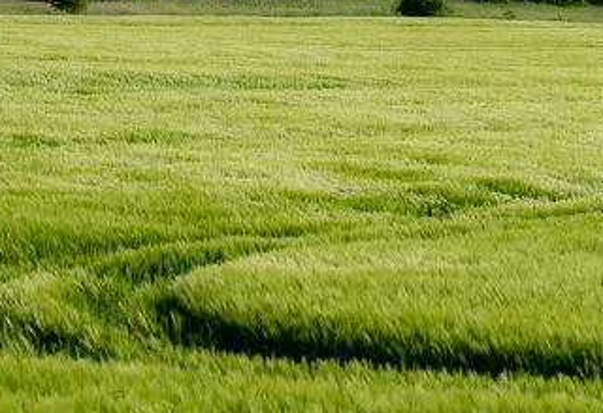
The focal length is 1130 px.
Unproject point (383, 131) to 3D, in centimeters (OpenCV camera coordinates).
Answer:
(116, -107, 1585)

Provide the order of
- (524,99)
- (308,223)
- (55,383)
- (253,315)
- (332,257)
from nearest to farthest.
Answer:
(55,383) < (253,315) < (332,257) < (308,223) < (524,99)

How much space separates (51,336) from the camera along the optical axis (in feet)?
19.1

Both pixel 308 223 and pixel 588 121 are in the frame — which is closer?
pixel 308 223

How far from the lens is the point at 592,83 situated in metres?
27.2

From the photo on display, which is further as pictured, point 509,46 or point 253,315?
point 509,46

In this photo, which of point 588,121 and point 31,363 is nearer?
point 31,363

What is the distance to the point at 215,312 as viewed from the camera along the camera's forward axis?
5.96 metres

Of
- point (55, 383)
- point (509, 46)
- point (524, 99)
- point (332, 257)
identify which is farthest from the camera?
point (509, 46)

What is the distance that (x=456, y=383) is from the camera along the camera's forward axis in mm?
4888

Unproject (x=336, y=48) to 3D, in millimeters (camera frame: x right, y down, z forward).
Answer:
(1095, -4967, 35040)

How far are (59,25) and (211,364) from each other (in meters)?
36.9

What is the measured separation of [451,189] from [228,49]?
72.5ft

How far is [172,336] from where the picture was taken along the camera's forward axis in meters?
5.85

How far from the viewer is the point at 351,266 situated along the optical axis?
23.0ft

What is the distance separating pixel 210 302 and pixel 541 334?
1.76 meters

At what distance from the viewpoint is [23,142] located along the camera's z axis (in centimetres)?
1316

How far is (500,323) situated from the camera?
18.2 ft

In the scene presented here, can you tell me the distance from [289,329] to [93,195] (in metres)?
4.11

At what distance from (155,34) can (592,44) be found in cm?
1715

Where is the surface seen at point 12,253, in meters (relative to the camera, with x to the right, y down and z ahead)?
(-1.89, 0.30, 7.44)

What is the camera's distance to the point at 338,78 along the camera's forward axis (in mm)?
25091

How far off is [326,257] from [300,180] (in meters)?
3.41
